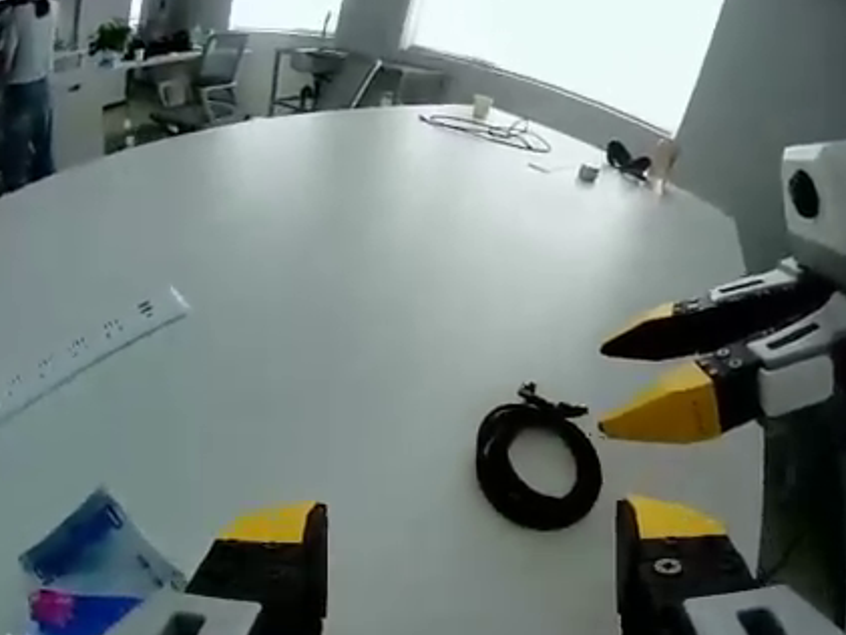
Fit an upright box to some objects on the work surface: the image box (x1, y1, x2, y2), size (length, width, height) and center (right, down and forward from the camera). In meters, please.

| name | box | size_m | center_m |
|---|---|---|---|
| black cable | [476, 384, 603, 531] | [0.110, 0.101, 0.017] | [0.087, 0.111, 0.306] |

